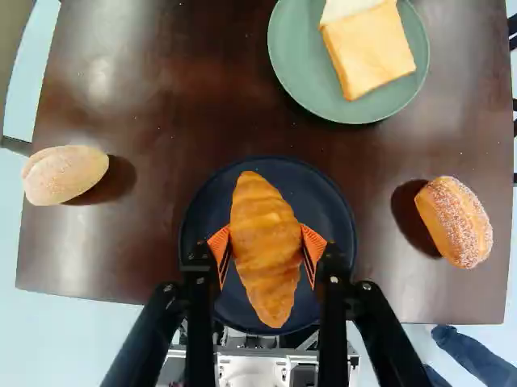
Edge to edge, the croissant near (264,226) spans 0.06 meters.
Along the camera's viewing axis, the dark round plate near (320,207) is 0.30 meters out.
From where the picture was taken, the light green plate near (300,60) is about 0.30 meters away.
